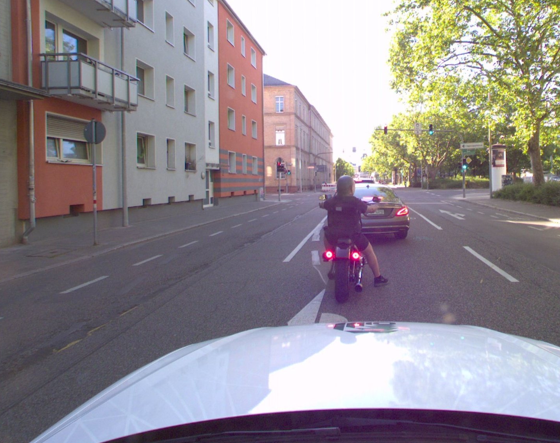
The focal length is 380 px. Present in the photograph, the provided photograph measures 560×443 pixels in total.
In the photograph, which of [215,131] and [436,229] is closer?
[436,229]

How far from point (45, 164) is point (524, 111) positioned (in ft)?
63.0

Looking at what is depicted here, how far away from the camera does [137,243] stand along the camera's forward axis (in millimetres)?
11598

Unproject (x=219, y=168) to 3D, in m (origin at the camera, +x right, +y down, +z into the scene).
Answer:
(-3.30, -3.17, 23.33)

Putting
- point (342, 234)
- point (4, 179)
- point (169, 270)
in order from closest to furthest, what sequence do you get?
point (342, 234) < point (169, 270) < point (4, 179)

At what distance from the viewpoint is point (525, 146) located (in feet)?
67.7

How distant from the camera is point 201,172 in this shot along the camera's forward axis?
20.9 m

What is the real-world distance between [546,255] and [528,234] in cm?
307

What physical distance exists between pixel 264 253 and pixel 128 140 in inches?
350

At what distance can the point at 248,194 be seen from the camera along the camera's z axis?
95.4 ft

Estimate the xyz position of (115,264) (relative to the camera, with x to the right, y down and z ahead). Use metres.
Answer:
(-3.15, 0.79, 8.64)

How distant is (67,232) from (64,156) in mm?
2253

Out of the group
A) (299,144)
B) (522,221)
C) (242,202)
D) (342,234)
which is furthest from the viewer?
(299,144)

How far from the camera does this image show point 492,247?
771cm

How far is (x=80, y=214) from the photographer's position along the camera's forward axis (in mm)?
13197

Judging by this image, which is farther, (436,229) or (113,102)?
(113,102)

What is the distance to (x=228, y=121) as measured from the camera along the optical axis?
25431 mm

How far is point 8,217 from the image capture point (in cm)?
1090

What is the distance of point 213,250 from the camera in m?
9.46

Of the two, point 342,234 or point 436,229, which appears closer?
point 342,234

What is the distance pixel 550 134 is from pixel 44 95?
2704cm

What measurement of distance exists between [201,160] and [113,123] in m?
6.92

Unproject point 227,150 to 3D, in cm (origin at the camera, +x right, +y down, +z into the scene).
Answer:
(-301, -442, 2446)
